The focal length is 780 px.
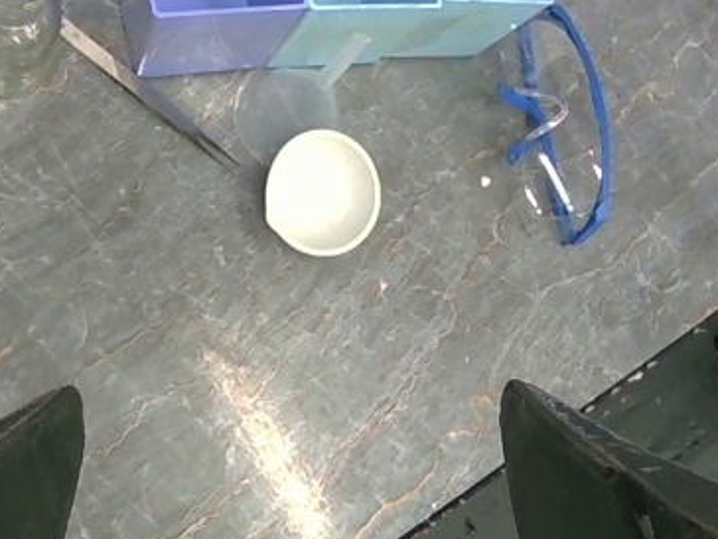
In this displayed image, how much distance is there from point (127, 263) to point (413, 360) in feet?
0.54

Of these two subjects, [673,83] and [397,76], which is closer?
[397,76]

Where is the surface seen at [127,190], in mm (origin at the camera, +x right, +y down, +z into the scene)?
(-117, -40, 384)

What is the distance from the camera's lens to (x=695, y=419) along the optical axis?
0.51 metres

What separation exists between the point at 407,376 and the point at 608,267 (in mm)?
165

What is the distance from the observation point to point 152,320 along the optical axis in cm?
37.8

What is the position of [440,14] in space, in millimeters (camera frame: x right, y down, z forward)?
(42, -132, 410)

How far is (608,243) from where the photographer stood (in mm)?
513

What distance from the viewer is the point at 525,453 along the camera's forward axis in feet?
0.43

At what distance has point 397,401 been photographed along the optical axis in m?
0.43

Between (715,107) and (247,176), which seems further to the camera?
(715,107)

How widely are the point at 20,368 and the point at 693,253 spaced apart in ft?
1.43

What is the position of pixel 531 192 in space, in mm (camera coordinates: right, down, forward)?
(106, -47, 493)

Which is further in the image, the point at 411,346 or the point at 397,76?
the point at 397,76

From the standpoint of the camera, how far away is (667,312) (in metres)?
0.52

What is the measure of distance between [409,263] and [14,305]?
213 mm

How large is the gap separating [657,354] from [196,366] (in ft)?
1.00

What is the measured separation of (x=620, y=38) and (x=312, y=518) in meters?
0.38

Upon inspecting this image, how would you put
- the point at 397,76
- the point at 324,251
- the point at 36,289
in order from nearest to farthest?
the point at 36,289 < the point at 324,251 < the point at 397,76

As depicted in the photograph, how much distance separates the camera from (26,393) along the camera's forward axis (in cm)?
34.7

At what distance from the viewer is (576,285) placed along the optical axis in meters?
0.49

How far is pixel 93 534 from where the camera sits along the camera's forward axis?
0.35m

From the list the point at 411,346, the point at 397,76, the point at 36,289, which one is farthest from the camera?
the point at 397,76
